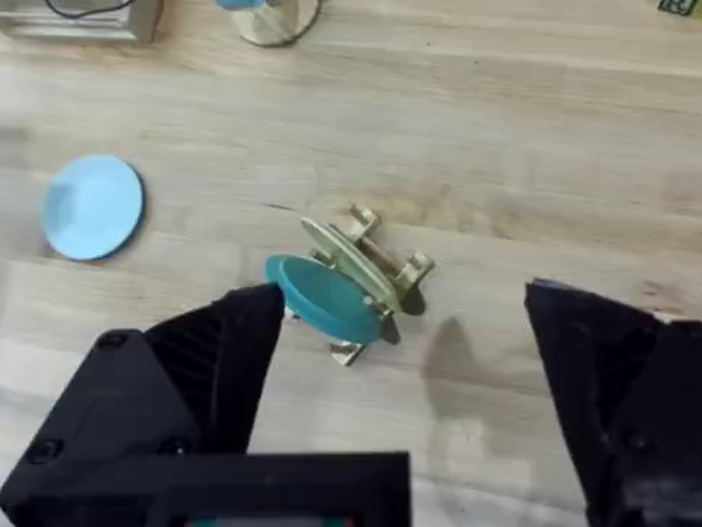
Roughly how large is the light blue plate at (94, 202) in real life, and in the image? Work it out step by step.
Real span: about 11.5 cm
Edge pixels: (92, 155), (92, 258)
Apparent span = 258 - 155 = 103 px
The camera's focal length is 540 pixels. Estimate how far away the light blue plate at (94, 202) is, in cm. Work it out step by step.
Depth = focal length * real span / apparent span = 540 * 11.5 / 103 = 60.3 cm
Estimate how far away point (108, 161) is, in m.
0.577
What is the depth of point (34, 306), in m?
0.561
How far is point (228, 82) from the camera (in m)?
0.579
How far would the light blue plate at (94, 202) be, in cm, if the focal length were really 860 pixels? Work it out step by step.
Depth = focal length * real span / apparent span = 860 * 11.5 / 103 = 96.0 cm
